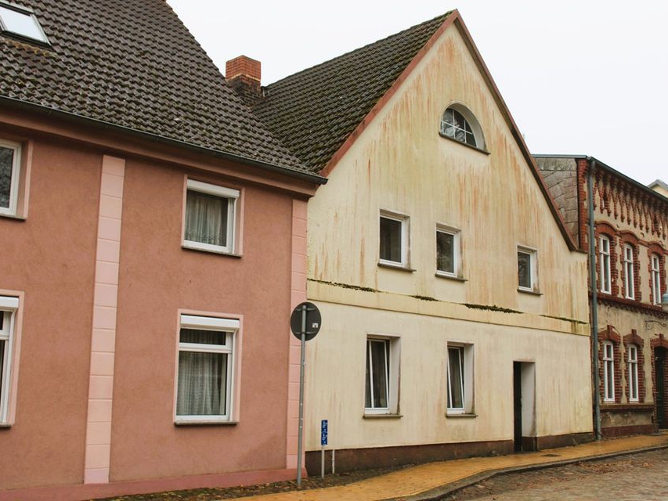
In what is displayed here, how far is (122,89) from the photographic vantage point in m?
13.3

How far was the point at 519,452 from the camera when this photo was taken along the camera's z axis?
1969 centimetres

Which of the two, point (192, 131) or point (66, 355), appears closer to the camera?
point (66, 355)

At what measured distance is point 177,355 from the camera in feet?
41.4

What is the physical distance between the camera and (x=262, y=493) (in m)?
12.5

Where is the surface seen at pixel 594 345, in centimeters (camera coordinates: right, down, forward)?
(737, 269, 2307)

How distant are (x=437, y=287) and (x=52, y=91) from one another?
9.16 meters

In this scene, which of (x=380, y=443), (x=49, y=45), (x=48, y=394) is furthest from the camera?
(x=380, y=443)

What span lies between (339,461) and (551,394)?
8.19 meters

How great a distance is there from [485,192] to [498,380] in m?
4.46

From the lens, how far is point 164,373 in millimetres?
12419

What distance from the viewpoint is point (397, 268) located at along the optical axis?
16.7 metres

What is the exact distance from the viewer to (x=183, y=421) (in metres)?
12.5

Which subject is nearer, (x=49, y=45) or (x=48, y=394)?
(x=48, y=394)

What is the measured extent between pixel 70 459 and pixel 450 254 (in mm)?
10059

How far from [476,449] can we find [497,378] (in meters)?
1.79

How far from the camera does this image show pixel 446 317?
58.4 feet

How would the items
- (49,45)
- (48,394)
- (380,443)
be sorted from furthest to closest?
(380,443), (49,45), (48,394)

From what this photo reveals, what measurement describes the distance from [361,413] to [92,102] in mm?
7459

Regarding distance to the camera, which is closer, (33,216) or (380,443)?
(33,216)

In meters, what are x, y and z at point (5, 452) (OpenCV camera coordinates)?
(-4.24, 2.60, 10.49)

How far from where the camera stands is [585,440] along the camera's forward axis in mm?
22128

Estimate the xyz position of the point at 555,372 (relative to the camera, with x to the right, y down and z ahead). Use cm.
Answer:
(575, 316, 2120)
